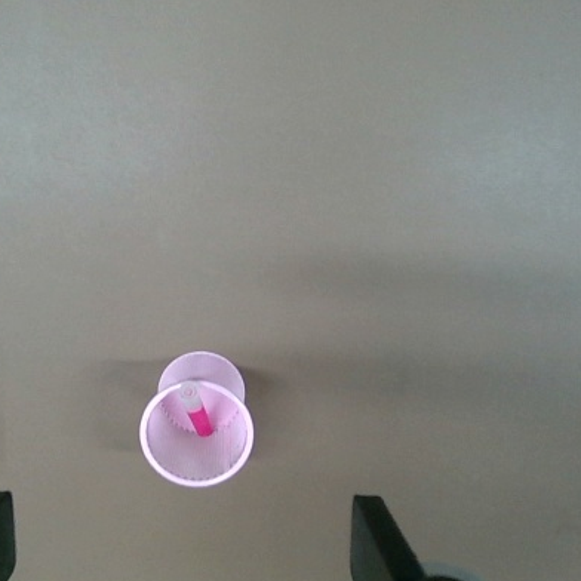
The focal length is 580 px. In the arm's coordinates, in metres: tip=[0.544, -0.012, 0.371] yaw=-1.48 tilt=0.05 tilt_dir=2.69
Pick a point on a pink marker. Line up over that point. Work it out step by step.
Pink marker: at (196, 403)
Going straight down, the gripper lands at: (219, 327)
Gap right in the picture ≈ -0.021 m
Gap up in the picture ≈ -0.062 m
Picture right, in the arm's axes = (cos(yaw), sin(yaw)) = (cos(-1.48), sin(-1.48)) = (0.091, -0.996)
Picture up, in the arm's axes = (-sin(yaw), cos(yaw)) = (0.996, 0.091)
Move = gap right · picture right + gap up · picture up = -0.021 · (0.091, -0.996) + (-0.062) · (0.996, 0.091) = (-0.064, 0.015) m
Goal = tip + move = (0.544, -0.012) + (-0.064, 0.015) = (0.480, 0.003) m
Length of the move = √((-0.064)² + 0.015²) = 0.066 m
Lined up before the move (within 0.02 m)? 0.066 ≥ 0.02, so no
